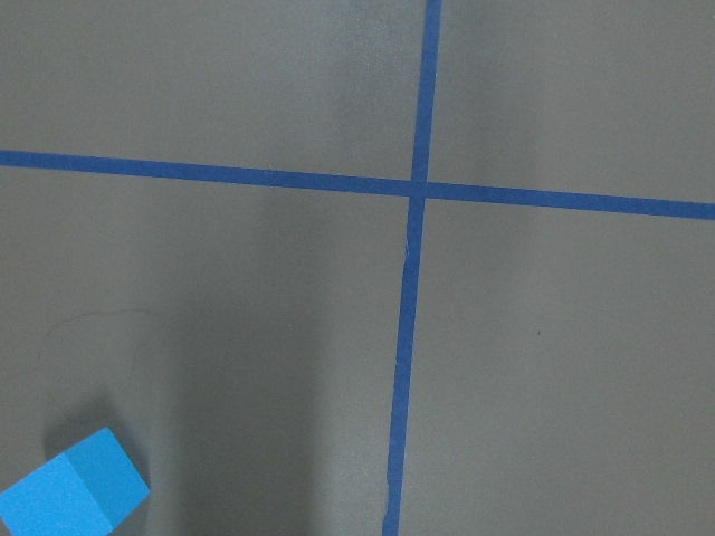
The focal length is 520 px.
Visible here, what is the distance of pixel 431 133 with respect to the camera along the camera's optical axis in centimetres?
32.6

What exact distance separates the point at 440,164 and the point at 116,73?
0.704 ft

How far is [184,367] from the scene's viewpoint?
0.326 meters

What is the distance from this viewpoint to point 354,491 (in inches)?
12.78

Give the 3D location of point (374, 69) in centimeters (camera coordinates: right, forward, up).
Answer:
(1.1, 32.6, 12.4)

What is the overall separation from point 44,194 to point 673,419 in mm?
423

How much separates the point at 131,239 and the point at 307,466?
0.182 metres

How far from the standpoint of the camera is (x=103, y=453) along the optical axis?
1.001 ft

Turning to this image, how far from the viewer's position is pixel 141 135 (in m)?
0.328

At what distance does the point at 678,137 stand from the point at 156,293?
1.130 feet

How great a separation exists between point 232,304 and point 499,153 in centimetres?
19.4

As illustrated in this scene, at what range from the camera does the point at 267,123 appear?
0.327 metres

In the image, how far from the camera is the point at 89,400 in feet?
1.071

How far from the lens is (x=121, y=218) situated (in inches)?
12.89

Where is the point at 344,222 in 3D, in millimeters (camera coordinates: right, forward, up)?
(-8, 326, 27)

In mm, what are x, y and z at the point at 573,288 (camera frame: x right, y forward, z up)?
(136, 324, -14)

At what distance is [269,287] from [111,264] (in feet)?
0.335

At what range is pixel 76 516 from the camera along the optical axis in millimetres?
276
